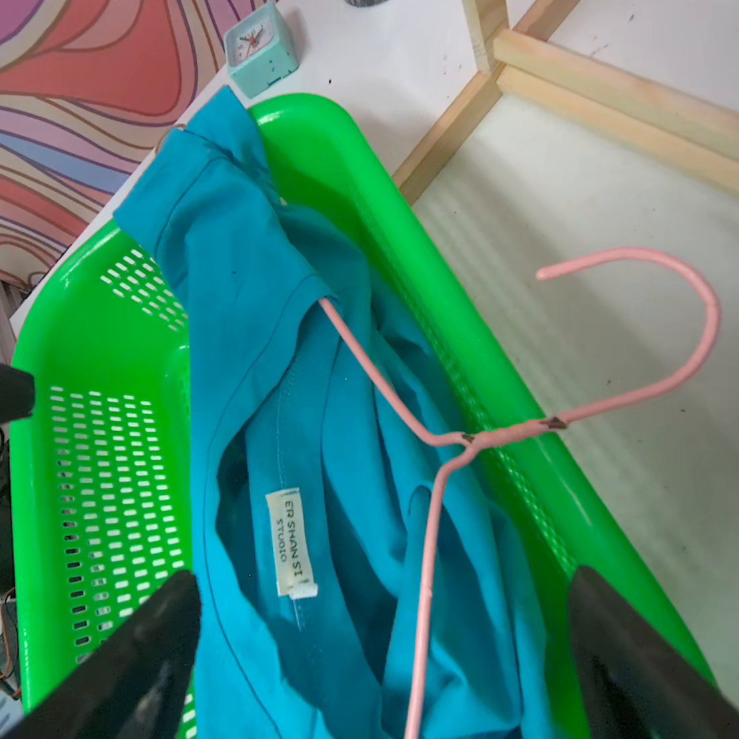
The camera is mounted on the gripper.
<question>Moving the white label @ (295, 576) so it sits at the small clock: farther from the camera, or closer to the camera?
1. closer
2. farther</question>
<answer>2</answer>
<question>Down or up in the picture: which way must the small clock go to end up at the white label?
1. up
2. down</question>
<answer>2</answer>
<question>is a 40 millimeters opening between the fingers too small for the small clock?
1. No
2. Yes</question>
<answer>2</answer>
